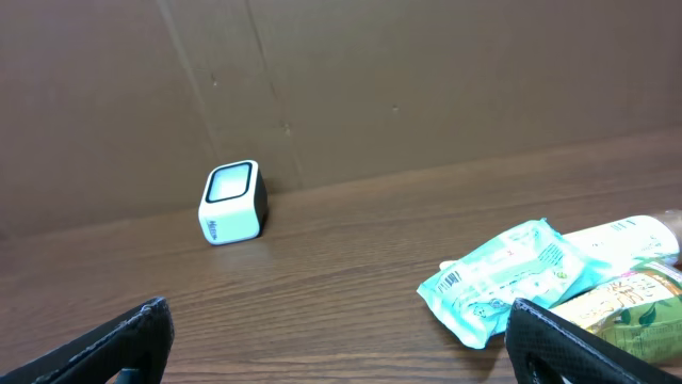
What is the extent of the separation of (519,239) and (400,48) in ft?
1.187

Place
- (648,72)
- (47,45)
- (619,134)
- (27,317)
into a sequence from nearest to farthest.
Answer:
(27,317)
(648,72)
(619,134)
(47,45)

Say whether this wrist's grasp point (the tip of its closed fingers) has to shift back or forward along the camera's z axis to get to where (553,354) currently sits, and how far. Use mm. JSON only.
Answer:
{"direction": "back", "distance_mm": 20}

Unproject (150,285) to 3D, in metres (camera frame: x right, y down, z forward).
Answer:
(-0.262, 0.132, 0.480)

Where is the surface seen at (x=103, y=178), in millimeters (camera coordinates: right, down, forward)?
(-486, -25, 712)

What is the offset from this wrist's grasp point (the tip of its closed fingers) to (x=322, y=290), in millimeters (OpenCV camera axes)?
(-17, 78, 294)

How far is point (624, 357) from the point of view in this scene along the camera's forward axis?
62mm

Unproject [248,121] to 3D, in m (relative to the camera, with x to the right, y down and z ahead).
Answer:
(-0.160, -0.125, 0.620)

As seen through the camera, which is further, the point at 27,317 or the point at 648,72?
the point at 648,72

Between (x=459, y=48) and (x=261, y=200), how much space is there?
39.5 centimetres

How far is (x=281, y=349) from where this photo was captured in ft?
1.072

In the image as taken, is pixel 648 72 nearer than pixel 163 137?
Yes

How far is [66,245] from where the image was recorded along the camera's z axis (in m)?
0.684

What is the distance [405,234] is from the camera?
0.448 meters

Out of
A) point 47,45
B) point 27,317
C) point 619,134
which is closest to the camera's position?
point 27,317

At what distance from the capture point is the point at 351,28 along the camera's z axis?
534 mm

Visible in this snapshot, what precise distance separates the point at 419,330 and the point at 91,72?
686 millimetres

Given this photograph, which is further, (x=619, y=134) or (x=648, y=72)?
(x=619, y=134)

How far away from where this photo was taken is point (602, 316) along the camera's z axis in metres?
0.228

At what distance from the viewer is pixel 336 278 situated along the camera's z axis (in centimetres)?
40.1

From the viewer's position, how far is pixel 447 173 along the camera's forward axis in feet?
1.891

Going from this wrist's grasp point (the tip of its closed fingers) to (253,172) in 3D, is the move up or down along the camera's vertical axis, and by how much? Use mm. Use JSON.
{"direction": "up", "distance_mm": 65}

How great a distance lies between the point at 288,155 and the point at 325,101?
0.402 feet

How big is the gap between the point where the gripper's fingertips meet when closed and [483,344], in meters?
0.203

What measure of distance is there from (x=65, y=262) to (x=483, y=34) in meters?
0.801

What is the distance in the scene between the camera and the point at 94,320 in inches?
17.20

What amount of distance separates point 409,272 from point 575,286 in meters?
0.161
